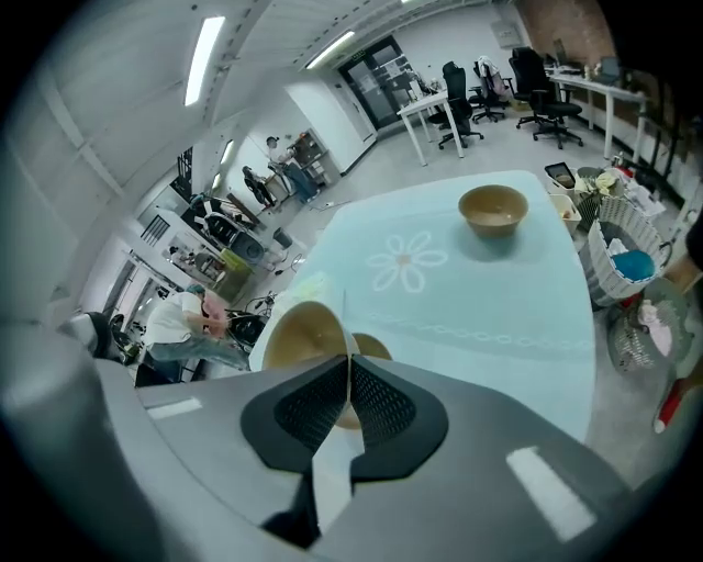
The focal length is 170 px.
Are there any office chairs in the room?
Yes, there are.
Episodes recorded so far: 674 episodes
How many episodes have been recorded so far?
674 episodes
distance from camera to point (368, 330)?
Maybe 10.5 inches.
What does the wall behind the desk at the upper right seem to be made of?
Brick
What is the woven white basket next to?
The woven white basket is on the floor next to the table with the pale blue cover.
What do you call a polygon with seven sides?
A polygon with seven sides is called a heptagon.
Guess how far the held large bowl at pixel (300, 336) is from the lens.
It's about 5.2 inches away.
